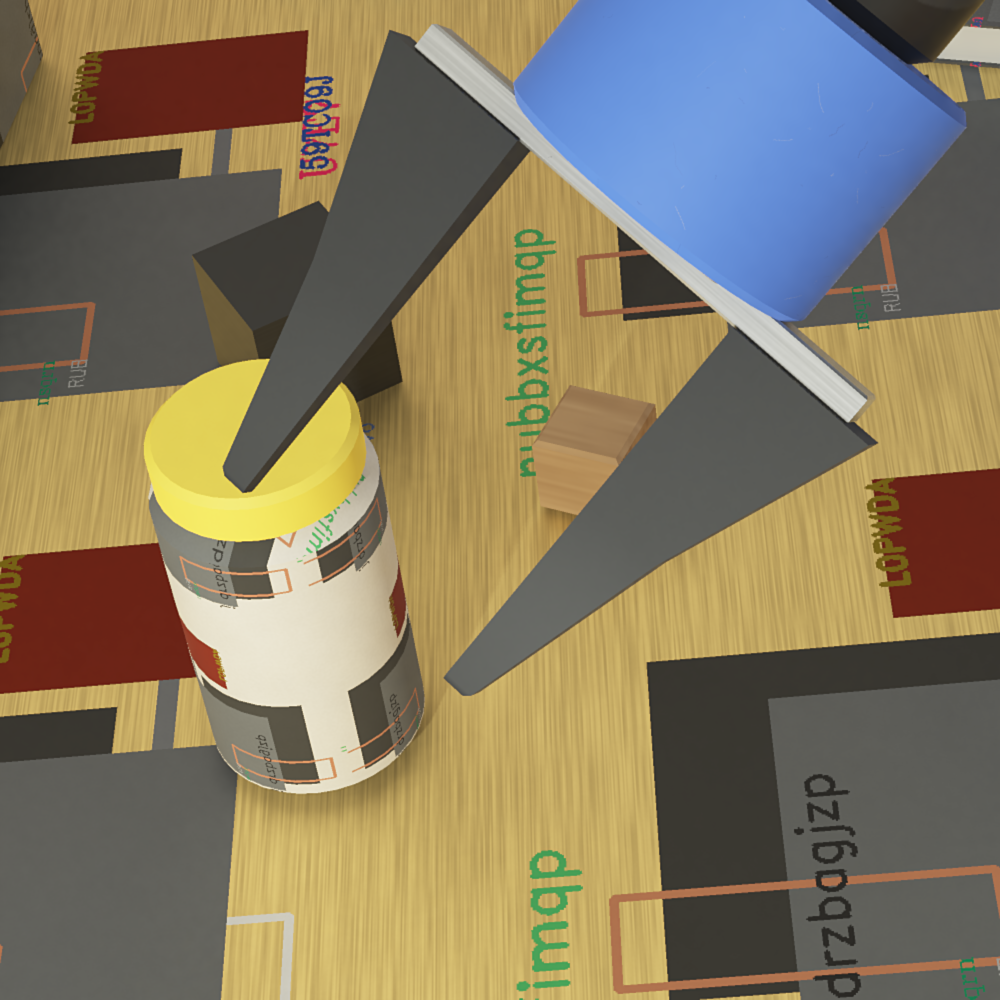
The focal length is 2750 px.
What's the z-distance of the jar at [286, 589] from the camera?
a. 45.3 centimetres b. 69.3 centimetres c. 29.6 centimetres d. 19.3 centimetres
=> b
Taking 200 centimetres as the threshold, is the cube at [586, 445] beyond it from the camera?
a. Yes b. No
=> b
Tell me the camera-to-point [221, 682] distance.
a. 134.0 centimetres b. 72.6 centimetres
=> b
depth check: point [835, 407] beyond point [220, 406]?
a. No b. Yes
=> a
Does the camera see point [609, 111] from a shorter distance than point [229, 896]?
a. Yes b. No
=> a
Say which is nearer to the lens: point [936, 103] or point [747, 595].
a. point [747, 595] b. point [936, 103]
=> b
